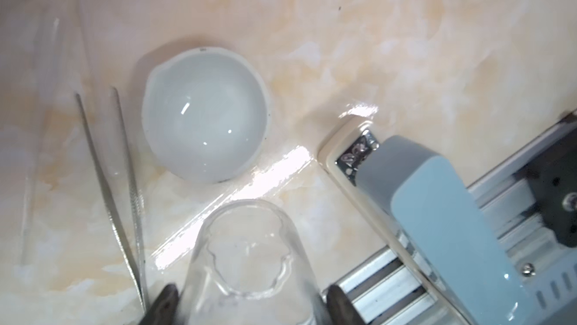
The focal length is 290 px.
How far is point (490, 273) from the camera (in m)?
0.144
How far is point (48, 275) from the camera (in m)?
0.175
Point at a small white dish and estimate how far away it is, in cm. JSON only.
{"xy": [205, 115], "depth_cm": 15.9}
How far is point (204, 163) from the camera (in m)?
0.157
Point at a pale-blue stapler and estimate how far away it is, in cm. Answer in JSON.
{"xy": [444, 231], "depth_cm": 13.1}
